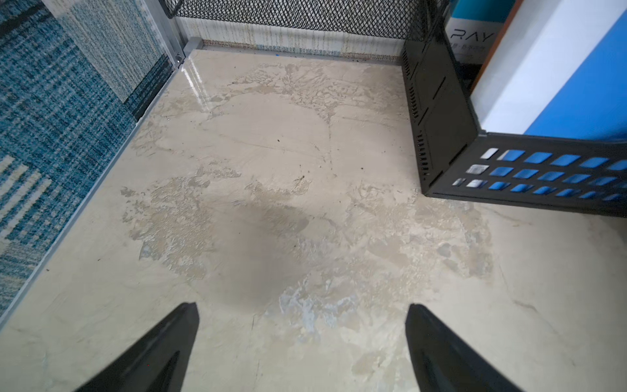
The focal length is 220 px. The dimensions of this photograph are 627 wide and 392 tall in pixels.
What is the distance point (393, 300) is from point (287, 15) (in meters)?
0.36

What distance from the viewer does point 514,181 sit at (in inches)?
7.97

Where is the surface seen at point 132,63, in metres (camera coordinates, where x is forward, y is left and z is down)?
(0.347, 0.270, -0.188)

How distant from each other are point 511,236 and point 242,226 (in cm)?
26.8

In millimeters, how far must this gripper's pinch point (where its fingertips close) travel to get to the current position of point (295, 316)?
104

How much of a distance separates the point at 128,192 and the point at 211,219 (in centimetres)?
10.9

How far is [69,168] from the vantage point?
10.37 inches

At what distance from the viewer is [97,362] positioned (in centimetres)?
17.4

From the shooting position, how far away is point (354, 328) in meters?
0.18

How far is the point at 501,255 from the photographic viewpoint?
206 millimetres

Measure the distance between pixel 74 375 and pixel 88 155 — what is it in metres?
0.23

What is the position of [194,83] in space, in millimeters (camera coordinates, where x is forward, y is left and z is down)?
(341, 169, -155)

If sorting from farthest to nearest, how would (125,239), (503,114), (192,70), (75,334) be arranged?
(192,70) → (125,239) → (75,334) → (503,114)

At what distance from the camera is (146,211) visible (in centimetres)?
23.7

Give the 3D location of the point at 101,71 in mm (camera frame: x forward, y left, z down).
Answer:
(305, 282, -155)

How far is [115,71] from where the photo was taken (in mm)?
323

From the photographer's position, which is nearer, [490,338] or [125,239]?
[490,338]

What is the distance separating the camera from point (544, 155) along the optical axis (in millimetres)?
179

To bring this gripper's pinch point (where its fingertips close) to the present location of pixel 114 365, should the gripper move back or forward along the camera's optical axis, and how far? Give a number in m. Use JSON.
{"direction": "back", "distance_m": 0.037}

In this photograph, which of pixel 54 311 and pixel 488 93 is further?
pixel 54 311

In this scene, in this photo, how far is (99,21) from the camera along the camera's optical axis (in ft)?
0.96

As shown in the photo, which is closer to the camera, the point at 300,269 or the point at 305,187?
the point at 300,269

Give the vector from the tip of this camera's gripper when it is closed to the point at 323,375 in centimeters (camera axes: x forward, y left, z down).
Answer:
(7.1, -1.5, 8.2)

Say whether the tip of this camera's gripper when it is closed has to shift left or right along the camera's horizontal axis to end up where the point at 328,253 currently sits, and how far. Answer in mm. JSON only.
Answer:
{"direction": "right", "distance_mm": 24}

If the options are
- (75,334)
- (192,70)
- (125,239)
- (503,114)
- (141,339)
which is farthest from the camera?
(192,70)

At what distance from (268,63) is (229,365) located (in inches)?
14.69

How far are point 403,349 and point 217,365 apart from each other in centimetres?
14.7
